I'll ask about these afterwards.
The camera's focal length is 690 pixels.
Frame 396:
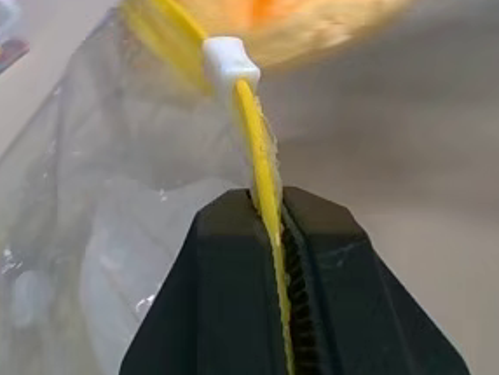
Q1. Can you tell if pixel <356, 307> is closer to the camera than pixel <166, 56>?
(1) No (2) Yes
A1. (2)

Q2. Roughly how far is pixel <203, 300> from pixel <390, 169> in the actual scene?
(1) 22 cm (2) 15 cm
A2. (2)

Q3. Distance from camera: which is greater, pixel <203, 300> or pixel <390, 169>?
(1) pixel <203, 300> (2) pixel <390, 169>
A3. (2)

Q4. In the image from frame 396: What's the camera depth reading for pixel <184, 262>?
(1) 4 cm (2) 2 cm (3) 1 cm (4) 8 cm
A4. (4)

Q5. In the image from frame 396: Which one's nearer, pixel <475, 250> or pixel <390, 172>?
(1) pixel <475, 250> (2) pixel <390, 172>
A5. (1)

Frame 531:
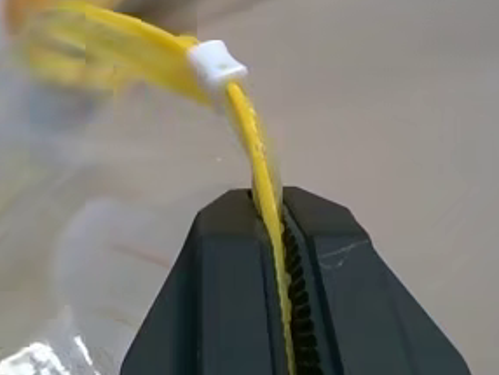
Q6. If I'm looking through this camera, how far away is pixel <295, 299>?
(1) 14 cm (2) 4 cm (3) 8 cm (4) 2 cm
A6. (3)

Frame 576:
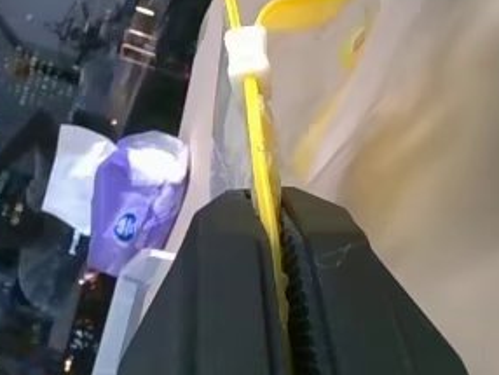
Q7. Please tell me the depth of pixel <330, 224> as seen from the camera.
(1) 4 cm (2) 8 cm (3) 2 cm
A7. (2)

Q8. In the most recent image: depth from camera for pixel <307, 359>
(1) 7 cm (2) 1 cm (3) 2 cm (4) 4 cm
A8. (1)

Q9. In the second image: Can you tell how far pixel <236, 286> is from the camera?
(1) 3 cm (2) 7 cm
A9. (2)

